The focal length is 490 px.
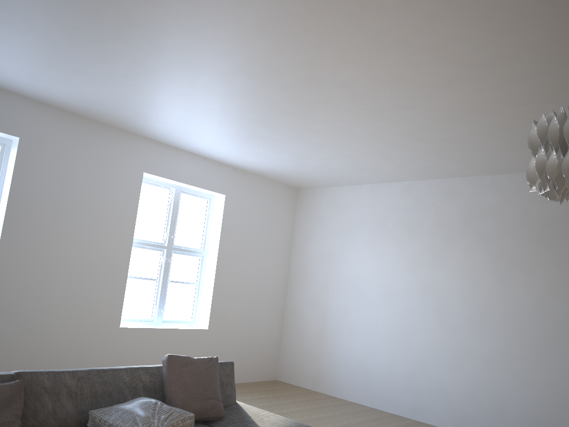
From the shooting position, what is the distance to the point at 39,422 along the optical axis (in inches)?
96.3

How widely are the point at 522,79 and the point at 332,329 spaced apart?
13.8ft

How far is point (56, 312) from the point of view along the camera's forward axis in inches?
189

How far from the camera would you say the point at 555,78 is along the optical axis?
3.10 meters

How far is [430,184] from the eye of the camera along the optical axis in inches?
234

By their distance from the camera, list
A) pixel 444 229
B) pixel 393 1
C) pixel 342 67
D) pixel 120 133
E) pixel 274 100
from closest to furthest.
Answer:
pixel 393 1 < pixel 342 67 < pixel 274 100 < pixel 120 133 < pixel 444 229

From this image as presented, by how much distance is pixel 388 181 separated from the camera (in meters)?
6.29

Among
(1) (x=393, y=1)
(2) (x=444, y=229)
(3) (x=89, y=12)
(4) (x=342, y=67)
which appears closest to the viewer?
(1) (x=393, y=1)

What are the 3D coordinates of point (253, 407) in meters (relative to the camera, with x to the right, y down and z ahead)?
(-0.21, 1.24, 3.29)

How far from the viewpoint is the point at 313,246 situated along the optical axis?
7.01m

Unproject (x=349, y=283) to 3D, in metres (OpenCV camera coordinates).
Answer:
(0.85, 0.82, 6.49)

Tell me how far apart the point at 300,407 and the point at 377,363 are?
3.67 feet

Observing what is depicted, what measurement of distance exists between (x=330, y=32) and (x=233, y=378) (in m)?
2.36

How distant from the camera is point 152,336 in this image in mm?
5570

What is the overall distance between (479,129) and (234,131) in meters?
2.29

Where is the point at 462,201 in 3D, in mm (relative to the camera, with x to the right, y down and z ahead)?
(2030, -226, 5633)

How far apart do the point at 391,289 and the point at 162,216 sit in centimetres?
294

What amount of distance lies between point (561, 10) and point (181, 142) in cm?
400

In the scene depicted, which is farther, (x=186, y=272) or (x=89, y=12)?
(x=186, y=272)

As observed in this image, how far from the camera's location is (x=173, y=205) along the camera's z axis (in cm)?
603

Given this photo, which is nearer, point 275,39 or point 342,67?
point 275,39

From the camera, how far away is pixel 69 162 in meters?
4.91

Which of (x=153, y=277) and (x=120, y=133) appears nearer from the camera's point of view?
(x=120, y=133)
